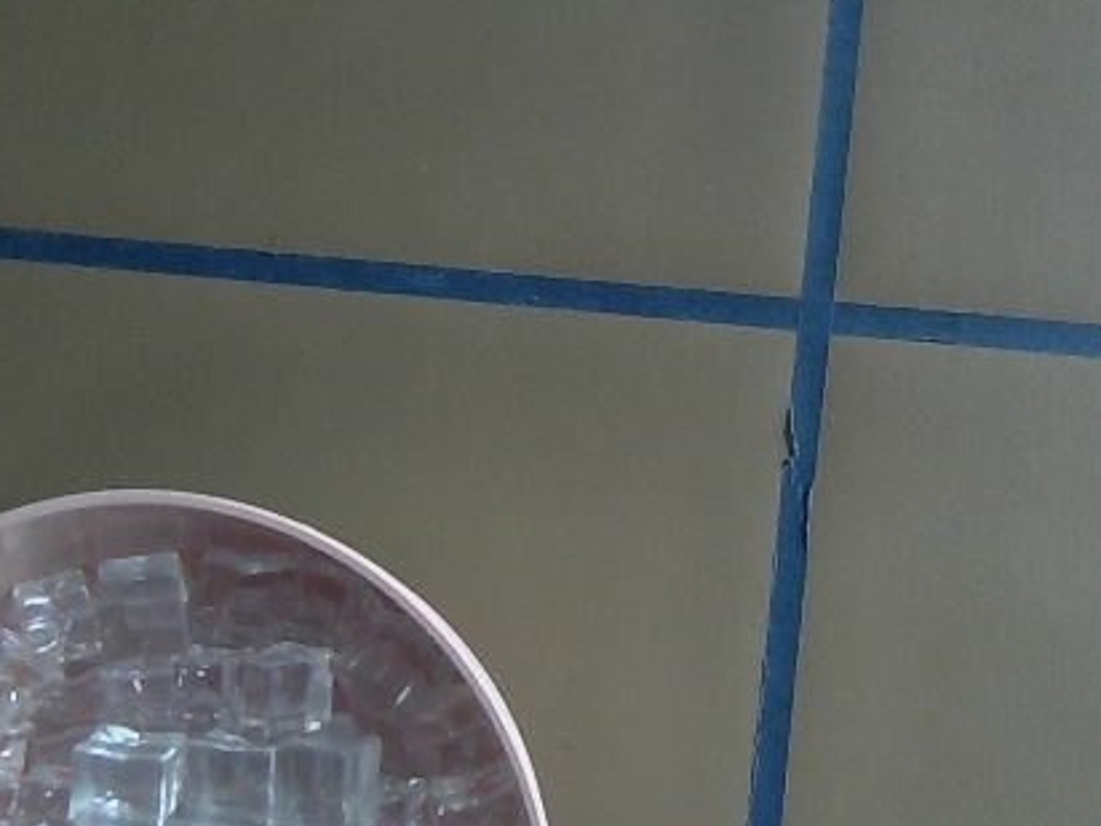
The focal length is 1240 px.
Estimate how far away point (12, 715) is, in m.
0.342
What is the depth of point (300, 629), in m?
0.340
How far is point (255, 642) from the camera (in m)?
0.341
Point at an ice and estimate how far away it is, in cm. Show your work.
Location: (124, 771)
Opposite edges: (75, 774), (179, 779)
Apparent size = √((179 - 75)² + (779 - 774)²) = 104 px
True size ≈ 2.8 cm
Distance from the camera = focal length × true size / apparent size = 1240 × 2.8 / 104 = 33.4 cm
